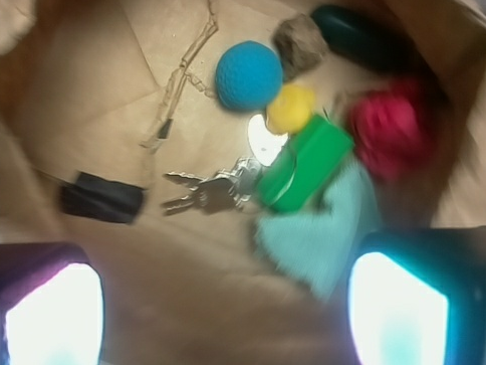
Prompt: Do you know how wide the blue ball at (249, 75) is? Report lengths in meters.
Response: Around 0.041 m across.

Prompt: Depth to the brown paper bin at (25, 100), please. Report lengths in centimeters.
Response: Somewhere near 21.1 cm.

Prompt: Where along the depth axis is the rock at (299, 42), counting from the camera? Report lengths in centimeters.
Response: It's 20.1 cm away.

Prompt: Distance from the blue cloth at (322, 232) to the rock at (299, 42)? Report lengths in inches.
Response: It comes to 4.5 in.

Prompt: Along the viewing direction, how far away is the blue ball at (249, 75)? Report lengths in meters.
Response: It's roughly 0.193 m from the lens.

